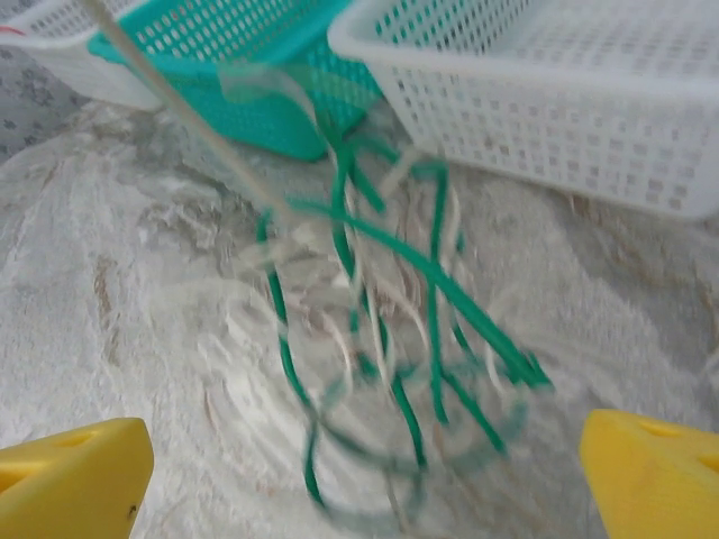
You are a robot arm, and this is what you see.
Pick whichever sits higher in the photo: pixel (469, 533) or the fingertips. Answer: the fingertips
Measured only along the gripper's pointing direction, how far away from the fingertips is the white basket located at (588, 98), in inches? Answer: approximately 5.4 inches
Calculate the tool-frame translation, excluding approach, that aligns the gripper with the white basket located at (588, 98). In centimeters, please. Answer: right: 10.0 centimeters, up: 5.9 centimeters
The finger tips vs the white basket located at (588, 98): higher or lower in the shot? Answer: lower
